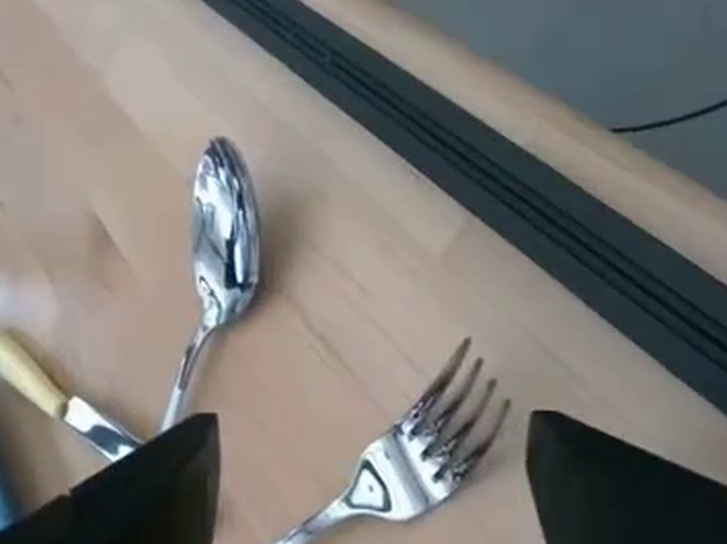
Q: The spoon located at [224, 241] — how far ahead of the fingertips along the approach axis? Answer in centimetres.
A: 13.3 centimetres or so.
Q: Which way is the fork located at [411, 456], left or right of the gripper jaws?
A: Hmm, right.
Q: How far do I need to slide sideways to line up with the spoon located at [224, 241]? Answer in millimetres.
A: Around 39 millimetres to the left.
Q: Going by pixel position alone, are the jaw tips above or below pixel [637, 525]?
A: In the frame, the jaw tips are above pixel [637, 525].
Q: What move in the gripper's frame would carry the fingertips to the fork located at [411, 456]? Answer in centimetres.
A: Move the gripper 2.0 centimetres to the right, 4.6 centimetres down and 6.8 centimetres forward.
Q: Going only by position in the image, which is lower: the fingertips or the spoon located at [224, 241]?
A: In the image, the fingertips appear lower than the spoon located at [224, 241].
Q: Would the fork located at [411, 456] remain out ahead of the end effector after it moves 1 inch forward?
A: Yes.
